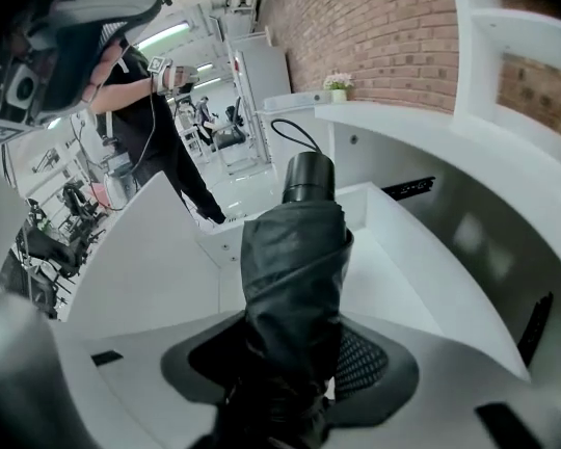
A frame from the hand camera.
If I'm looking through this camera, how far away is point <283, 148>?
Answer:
approximately 70.8 cm
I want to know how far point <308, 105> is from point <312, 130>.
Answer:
approximately 11.3 cm
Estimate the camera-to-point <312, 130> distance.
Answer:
approximately 66.3 cm
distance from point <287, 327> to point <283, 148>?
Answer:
approximately 75.8 cm
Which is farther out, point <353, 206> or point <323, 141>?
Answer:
point <323, 141>
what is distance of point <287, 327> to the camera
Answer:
approximately 7.3 cm
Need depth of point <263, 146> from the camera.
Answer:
approximately 192.5 cm
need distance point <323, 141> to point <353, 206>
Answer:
approximately 54.0 cm
